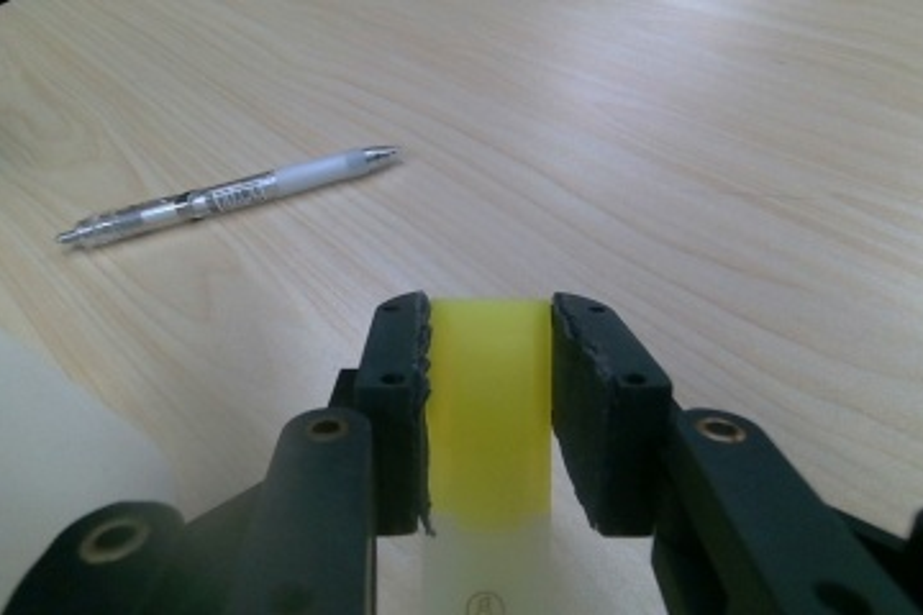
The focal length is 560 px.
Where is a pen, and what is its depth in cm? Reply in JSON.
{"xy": [155, 213], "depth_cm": 23.3}
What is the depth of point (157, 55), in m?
0.33
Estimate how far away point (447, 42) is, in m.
0.30
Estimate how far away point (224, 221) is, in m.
0.24
